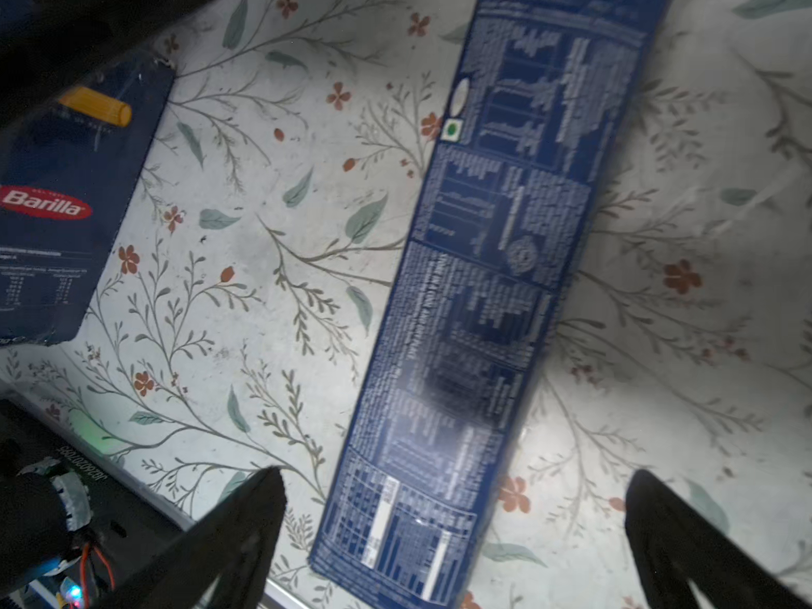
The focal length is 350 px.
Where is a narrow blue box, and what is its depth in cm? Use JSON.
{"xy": [486, 283], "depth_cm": 14.1}
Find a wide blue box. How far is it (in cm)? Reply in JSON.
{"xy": [54, 241], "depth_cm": 20.5}
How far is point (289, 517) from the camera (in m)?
0.204
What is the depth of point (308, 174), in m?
0.198
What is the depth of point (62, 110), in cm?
17.9
